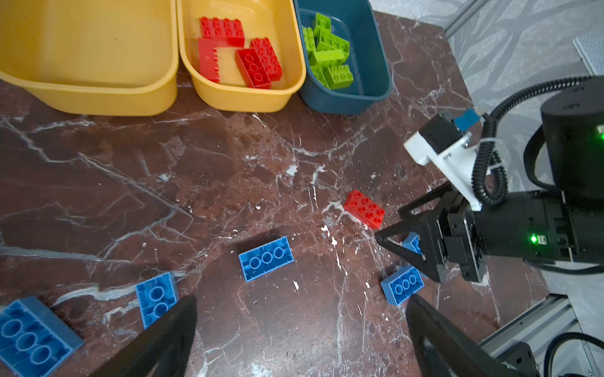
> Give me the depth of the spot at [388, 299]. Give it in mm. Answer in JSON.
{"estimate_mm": 325}
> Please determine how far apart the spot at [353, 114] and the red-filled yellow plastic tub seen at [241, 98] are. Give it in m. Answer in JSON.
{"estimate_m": 0.210}
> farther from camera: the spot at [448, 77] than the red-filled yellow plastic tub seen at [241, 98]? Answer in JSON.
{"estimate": true}
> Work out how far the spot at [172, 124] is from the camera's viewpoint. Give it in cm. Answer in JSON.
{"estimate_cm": 29.1}
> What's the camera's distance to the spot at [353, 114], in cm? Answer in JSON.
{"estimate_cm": 39.6}
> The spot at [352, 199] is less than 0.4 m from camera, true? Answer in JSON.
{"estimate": true}
